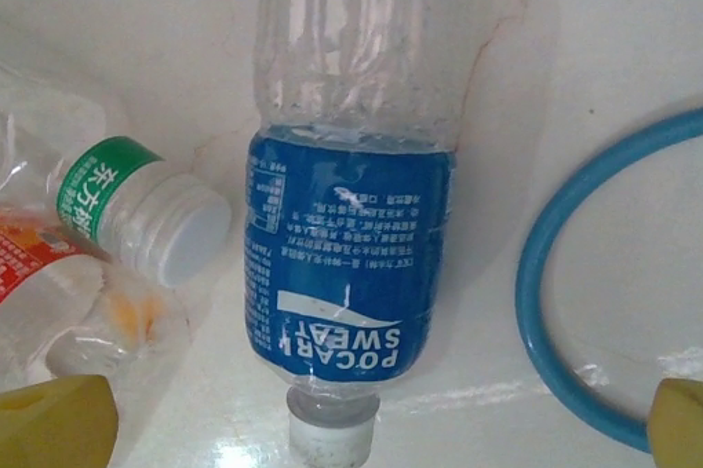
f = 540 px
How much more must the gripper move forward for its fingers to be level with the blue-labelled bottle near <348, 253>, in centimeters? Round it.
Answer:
5
